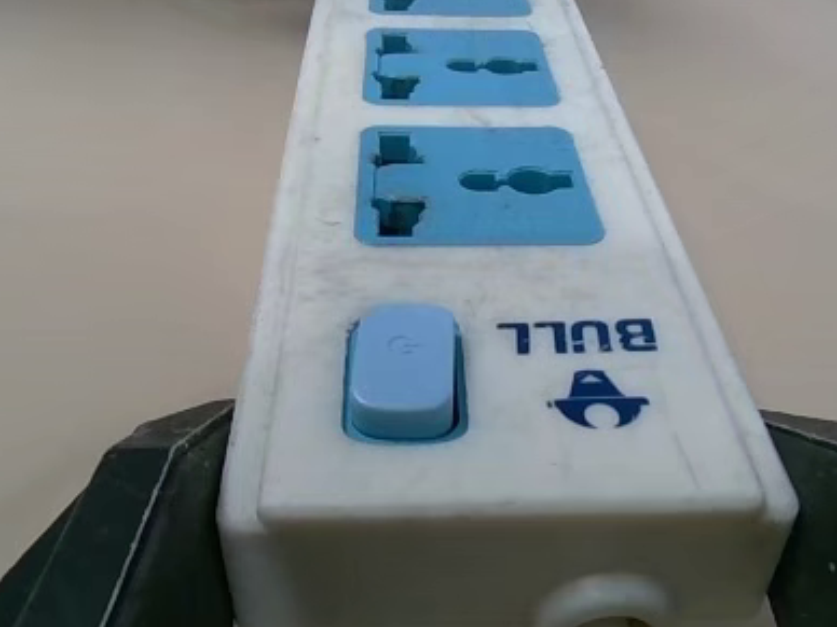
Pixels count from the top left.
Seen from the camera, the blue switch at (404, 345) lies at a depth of 3 inches.
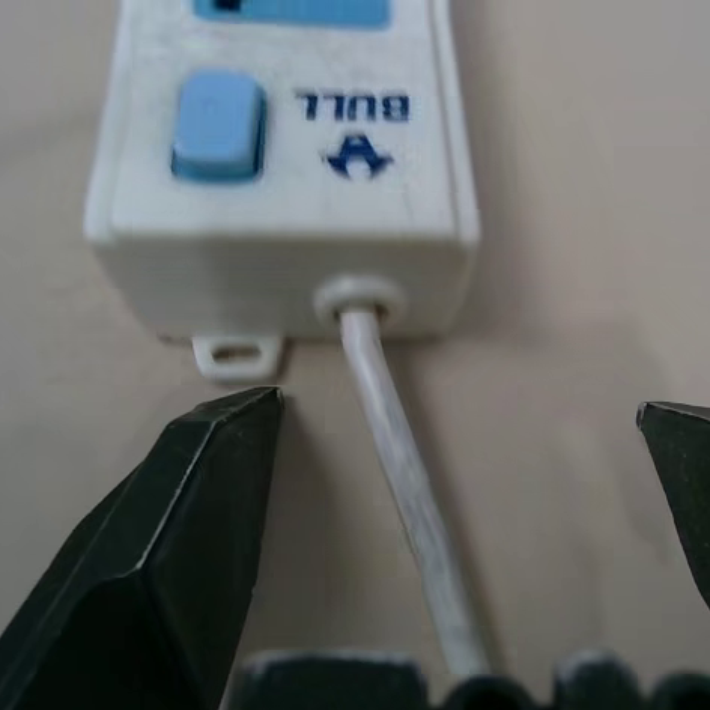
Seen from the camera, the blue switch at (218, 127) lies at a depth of 3 inches.
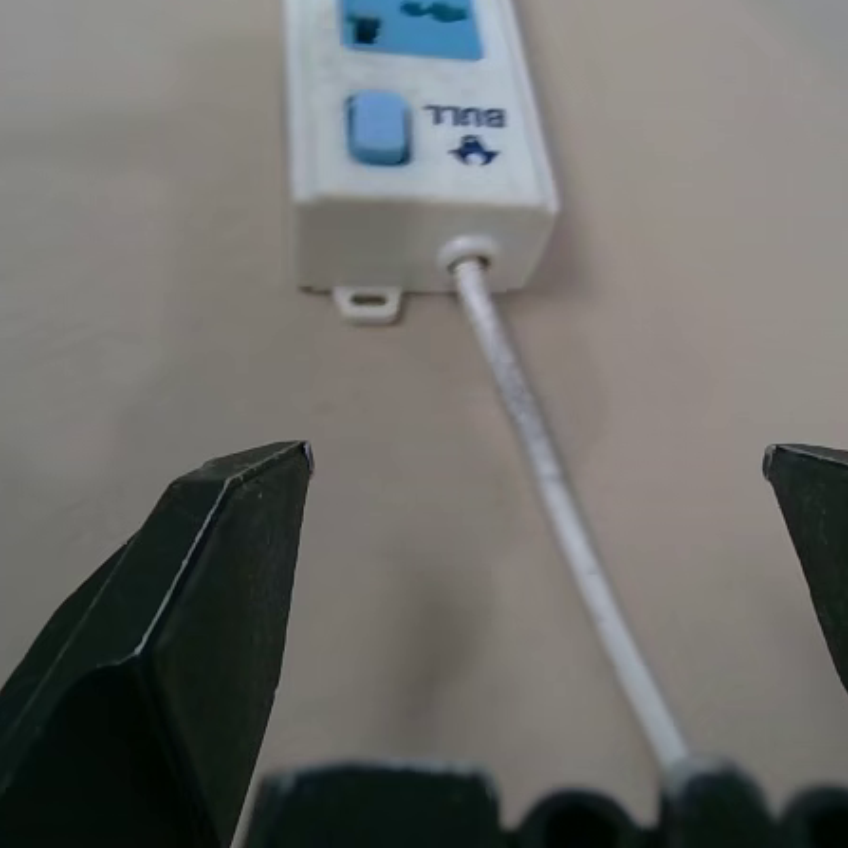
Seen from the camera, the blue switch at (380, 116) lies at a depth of 6 inches.
